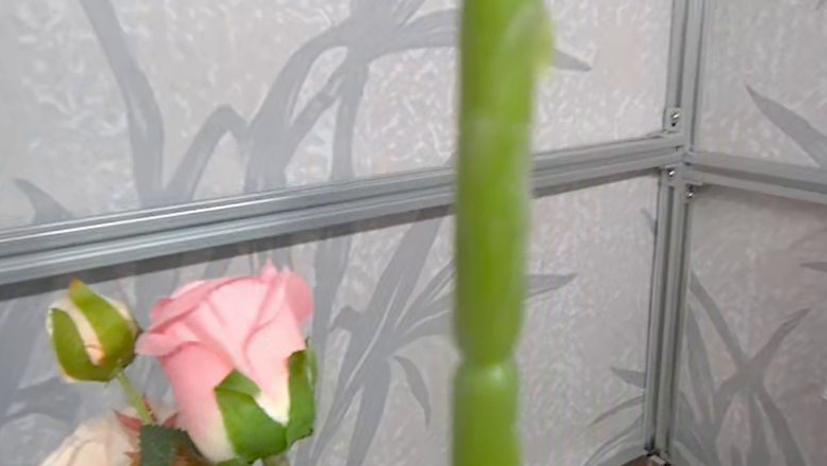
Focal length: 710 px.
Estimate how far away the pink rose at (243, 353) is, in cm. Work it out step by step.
Physical size ≈ 5.8 cm
Edges: (196, 281), (287, 421)
Size in the image = √((287 − 196)² + (421 − 281)²) = 167 px
Distance = focal length × physical size / size in the image = 710 × 5.8 / 167 = 24.7 cm
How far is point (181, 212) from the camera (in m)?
0.538
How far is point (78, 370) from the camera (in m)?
0.227
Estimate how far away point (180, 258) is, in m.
0.581
